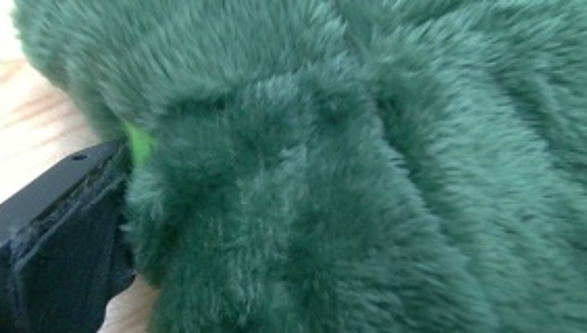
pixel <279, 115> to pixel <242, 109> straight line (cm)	0.6
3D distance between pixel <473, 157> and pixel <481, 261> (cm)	1.6
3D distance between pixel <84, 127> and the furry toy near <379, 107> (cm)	8.1
